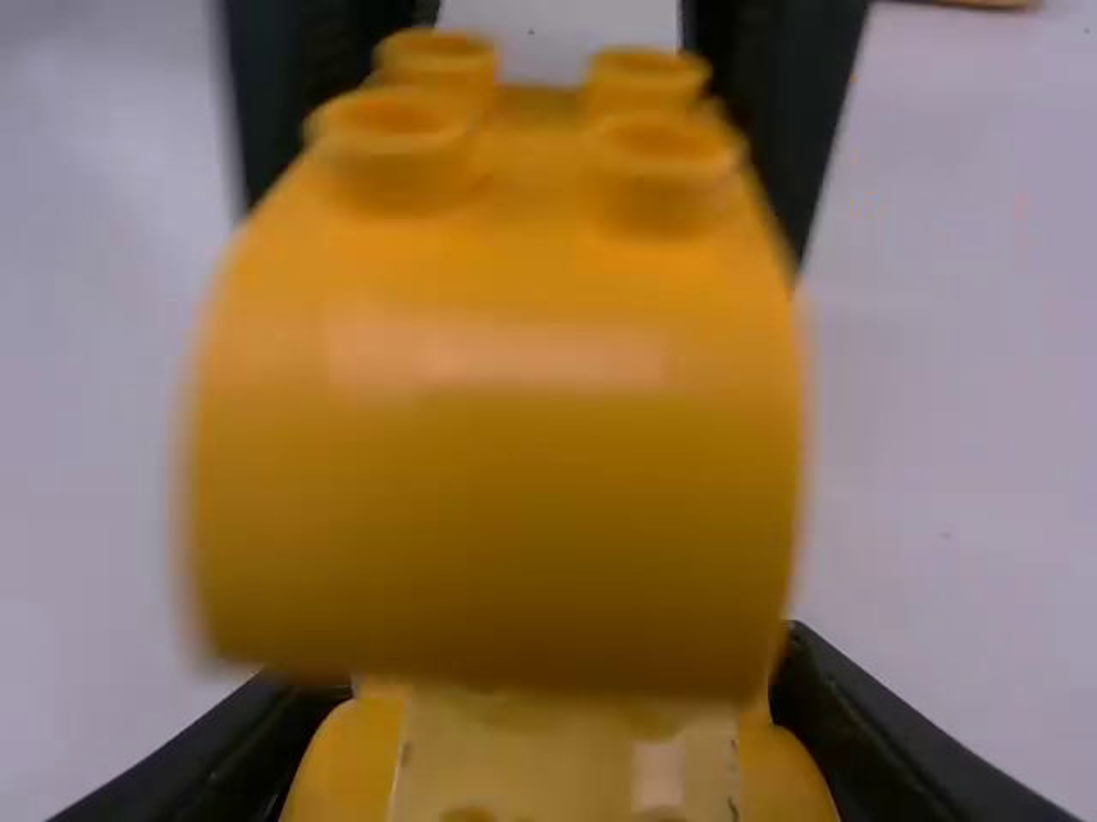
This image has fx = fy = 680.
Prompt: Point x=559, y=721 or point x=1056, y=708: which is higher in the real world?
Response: point x=559, y=721

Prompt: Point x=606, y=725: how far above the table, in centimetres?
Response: 4.0

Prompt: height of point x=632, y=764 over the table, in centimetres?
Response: 4.1

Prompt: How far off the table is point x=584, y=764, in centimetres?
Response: 4.0

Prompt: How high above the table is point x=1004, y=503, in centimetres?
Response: 0.0

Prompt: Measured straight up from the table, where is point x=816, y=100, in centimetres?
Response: 8.5

